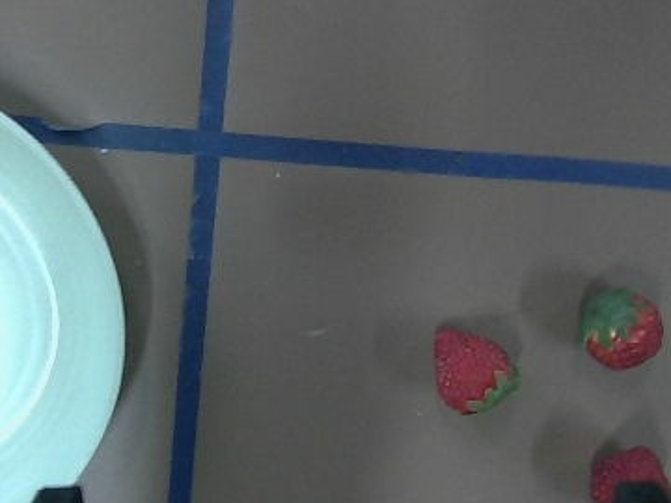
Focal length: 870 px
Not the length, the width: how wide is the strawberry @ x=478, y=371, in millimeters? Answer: My estimate is 32 mm.
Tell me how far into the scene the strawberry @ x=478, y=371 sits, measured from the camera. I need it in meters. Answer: About 0.341 m.
